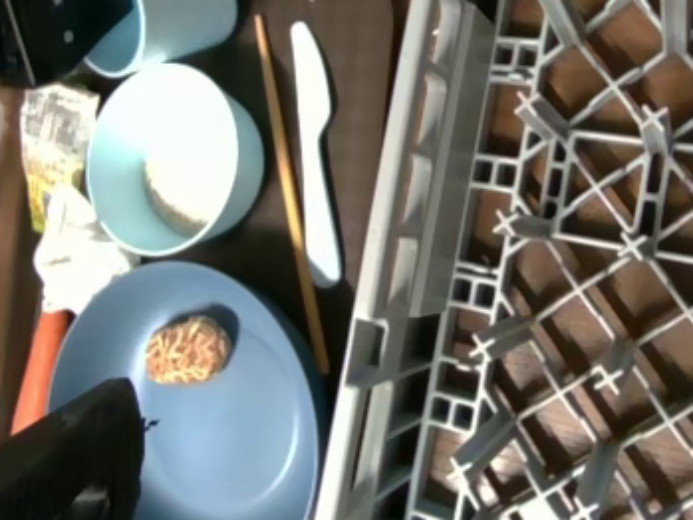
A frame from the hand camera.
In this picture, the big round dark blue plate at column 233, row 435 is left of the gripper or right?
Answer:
left
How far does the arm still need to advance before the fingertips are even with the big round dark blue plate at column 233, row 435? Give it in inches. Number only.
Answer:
9.5
